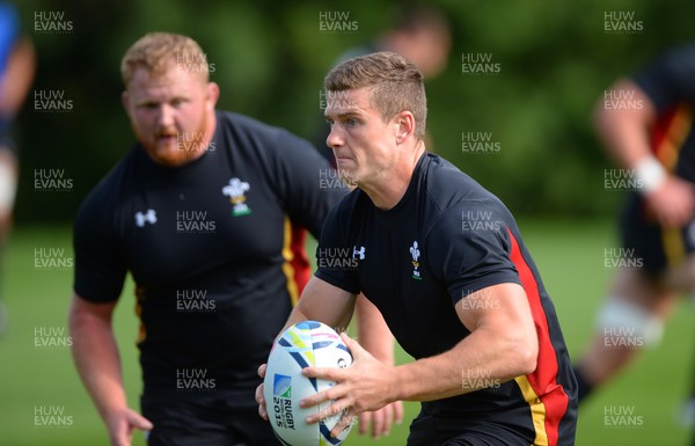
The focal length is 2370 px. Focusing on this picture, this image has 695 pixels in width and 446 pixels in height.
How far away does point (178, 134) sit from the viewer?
36.3ft

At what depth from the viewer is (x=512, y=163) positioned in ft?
167

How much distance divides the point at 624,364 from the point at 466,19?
37.3 m

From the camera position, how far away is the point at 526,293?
8.55 metres

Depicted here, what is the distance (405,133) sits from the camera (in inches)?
355

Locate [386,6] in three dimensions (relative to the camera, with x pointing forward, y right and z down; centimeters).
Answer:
(5372, 88, -491)

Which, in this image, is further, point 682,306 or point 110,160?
point 110,160

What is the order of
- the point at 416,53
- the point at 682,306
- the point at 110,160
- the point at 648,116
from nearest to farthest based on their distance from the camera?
the point at 648,116 < the point at 416,53 < the point at 682,306 < the point at 110,160

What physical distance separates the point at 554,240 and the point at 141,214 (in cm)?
3009

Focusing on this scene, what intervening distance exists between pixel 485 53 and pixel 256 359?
4339 cm

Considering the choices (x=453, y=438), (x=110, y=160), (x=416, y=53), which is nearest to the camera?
(x=453, y=438)

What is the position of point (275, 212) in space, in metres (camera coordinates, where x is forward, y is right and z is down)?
(11.32, -0.35, -0.05)

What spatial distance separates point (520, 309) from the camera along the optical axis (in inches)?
316

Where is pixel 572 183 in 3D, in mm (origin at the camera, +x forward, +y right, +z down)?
(52219, 4963, -868)

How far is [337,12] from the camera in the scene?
53937 millimetres

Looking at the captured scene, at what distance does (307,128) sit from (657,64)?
3349 centimetres

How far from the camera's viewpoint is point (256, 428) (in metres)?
11.3

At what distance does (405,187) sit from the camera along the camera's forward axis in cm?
900

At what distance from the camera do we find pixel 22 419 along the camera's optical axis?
17.3 meters

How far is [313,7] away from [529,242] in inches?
537

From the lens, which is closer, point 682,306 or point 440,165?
point 440,165

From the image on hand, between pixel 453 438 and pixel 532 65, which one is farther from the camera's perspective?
pixel 532 65

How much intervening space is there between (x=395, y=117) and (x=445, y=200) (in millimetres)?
454
